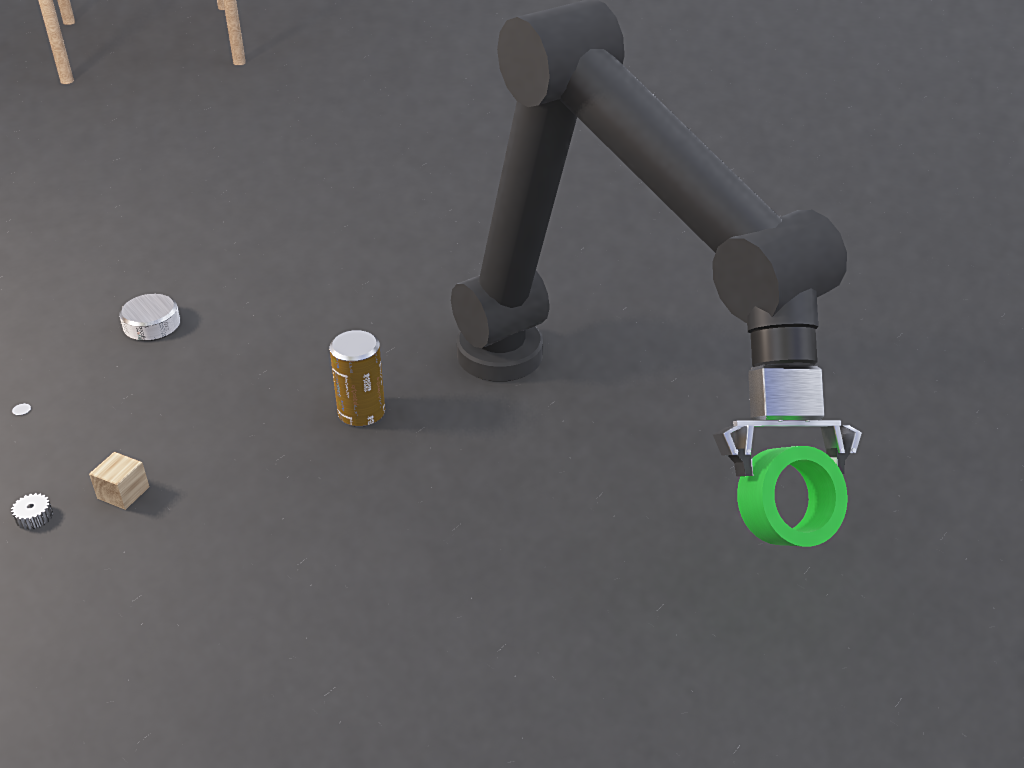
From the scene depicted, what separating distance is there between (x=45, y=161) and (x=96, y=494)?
1.000 m

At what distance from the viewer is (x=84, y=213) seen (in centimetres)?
189.6

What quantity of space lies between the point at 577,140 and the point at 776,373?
1.148 m

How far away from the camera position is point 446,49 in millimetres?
2518

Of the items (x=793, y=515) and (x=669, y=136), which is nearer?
(x=669, y=136)

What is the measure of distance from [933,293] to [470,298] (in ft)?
2.586

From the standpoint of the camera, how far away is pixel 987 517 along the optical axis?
52.12 inches

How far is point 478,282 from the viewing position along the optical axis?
147.2cm

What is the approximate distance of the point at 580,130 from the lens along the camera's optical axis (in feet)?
7.151

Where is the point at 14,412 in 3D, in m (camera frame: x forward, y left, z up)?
(1.463, 0.693, -0.040)

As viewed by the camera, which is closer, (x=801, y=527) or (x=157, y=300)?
(x=801, y=527)

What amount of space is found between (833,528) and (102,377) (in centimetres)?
103.8

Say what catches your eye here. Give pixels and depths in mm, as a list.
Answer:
- cube [119, 480]: 1297 mm

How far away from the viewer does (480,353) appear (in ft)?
4.997

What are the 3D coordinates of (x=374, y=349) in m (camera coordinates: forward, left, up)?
(1.386, 0.181, 0.046)

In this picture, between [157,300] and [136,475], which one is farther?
[157,300]

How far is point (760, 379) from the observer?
1.114 meters

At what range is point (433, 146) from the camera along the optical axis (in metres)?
2.117
